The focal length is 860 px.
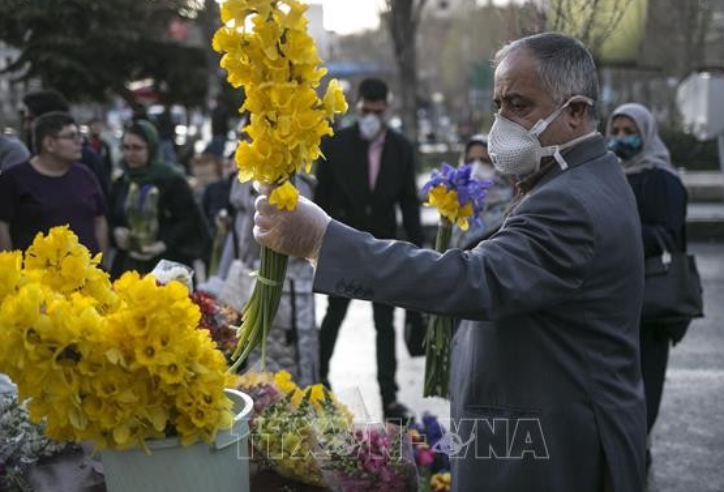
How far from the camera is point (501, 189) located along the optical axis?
217 inches

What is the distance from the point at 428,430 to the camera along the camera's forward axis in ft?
12.4

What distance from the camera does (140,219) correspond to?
570cm

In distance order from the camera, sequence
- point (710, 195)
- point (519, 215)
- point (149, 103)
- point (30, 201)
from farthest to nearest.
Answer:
point (149, 103) → point (710, 195) → point (30, 201) → point (519, 215)

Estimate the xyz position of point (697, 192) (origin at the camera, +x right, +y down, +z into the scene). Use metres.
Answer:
(6.10, -0.97, 15.40)

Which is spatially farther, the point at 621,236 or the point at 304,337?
the point at 304,337

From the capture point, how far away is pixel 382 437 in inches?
97.0

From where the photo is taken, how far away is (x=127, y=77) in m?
19.5

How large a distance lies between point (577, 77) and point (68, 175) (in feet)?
12.8

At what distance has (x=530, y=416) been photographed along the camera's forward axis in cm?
203

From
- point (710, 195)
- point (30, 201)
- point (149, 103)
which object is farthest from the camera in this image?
point (149, 103)

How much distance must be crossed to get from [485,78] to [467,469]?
2466 centimetres

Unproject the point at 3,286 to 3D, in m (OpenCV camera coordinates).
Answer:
(-0.67, 0.08, 1.63)

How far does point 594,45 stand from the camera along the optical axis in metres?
5.76

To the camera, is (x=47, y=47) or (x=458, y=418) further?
(x=47, y=47)

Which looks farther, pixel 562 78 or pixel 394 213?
pixel 394 213

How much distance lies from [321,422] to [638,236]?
1010 mm

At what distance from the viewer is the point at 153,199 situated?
5.75 m

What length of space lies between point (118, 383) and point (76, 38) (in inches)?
690

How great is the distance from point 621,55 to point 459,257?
20.4 feet

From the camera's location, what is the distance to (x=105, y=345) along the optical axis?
1564mm

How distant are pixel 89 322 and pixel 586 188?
45.2 inches

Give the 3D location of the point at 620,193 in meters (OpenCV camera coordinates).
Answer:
(0.64, -0.13, 2.11)
